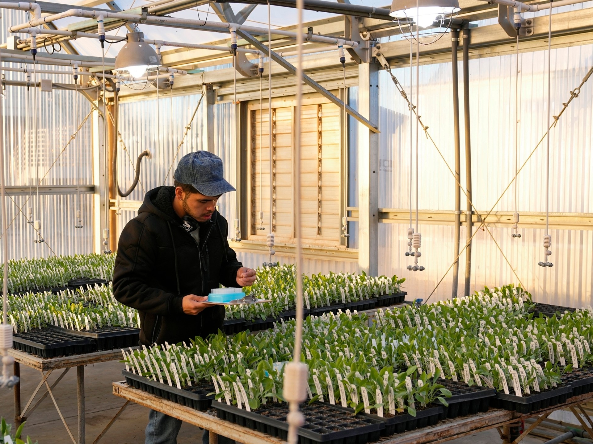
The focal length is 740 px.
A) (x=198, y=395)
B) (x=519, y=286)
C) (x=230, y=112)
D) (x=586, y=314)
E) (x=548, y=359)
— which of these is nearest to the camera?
(x=198, y=395)

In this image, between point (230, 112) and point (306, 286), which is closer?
point (306, 286)

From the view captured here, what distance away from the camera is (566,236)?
17.2 feet

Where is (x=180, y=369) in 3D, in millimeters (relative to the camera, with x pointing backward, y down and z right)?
(-2945, 591, -465)

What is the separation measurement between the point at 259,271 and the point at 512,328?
2.92m

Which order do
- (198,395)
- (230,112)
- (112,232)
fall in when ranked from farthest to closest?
(112,232) > (230,112) > (198,395)

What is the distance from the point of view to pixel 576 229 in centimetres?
518

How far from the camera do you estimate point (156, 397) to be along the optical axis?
2.99 m

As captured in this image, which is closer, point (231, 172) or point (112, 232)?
point (231, 172)

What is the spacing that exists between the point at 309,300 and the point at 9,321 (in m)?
1.97

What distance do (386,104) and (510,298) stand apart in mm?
2321

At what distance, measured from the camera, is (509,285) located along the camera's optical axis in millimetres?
5014

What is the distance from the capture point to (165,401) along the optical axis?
2.94 m

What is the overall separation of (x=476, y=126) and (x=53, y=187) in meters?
5.73

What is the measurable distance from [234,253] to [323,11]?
253 cm

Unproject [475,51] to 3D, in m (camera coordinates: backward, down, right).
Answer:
(-5.73, -1.33, 1.39)

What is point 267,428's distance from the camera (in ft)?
8.30

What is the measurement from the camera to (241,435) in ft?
8.44

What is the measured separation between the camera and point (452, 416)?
2.74 metres

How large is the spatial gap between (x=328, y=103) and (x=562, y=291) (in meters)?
2.89

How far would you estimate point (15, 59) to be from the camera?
295 inches

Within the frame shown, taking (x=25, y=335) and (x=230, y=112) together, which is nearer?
(x=25, y=335)

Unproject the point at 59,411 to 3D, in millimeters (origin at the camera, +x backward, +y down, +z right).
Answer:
(-4136, 1068, -1333)
